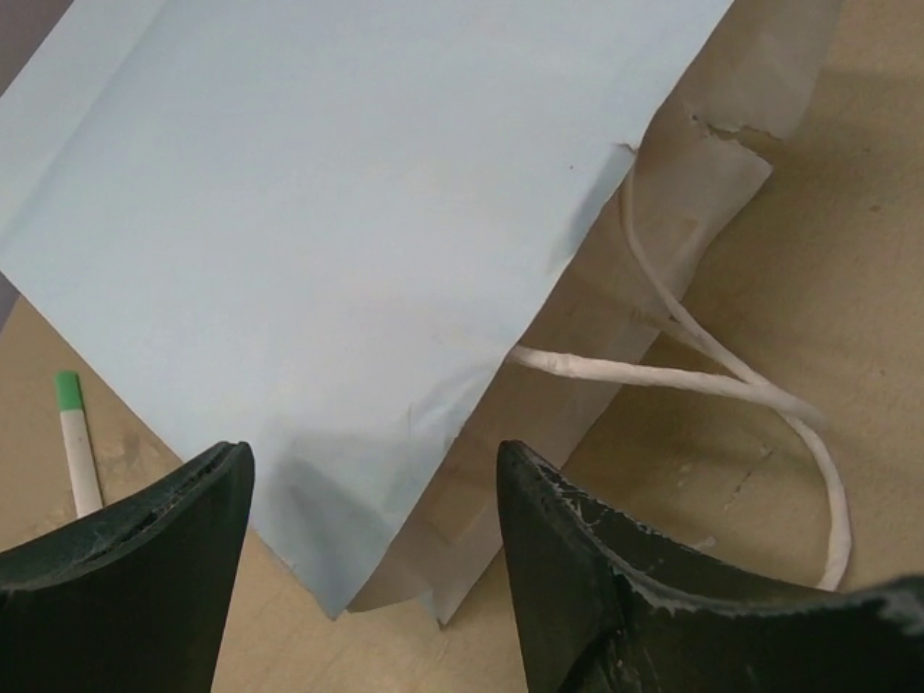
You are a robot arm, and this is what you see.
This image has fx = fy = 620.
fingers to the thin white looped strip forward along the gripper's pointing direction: 36 millimetres.
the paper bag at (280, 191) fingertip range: 85 millimetres.
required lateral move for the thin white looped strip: Right.
